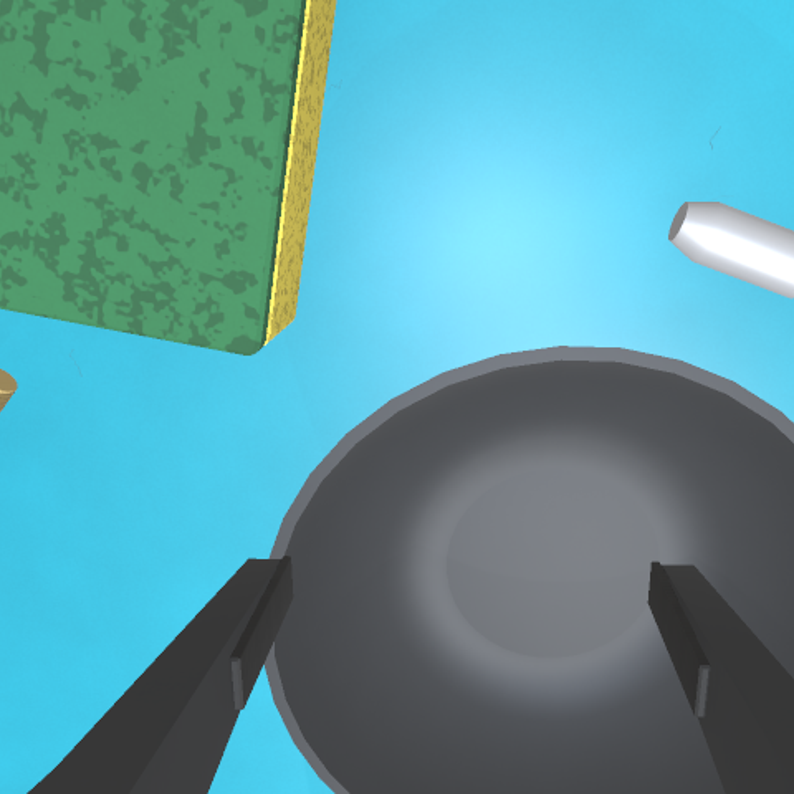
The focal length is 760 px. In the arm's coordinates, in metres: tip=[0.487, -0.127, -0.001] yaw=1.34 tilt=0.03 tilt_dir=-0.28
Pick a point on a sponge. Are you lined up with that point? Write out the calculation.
Sponge: at (144, 162)
Where the gripper would land: (472, 448)
Offset right in the picture ≈ -0.065 m
Offset up in the picture ≈ 0.070 m
Picture right, in the arm's axes = (cos(yaw), sin(yaw)) = (cos(1.34), sin(1.34)) = (0.229, 0.973)
Picture up, in the arm's axes = (-sin(yaw), cos(yaw)) = (-0.973, 0.229)
Move = offset right × picture right + offset up × picture up = -0.065 × (0.229, 0.973) + 0.070 × (-0.973, 0.229) = (-0.083, -0.047) m
Goal = tip + move = (0.487, -0.127) + (-0.083, -0.047) = (0.404, -0.174) m
Length of the move = √((-0.083)² + (-0.047)²) = 0.095 m
Lined up (within 0.02 m)? 0.095 ≥ 0.02, so no
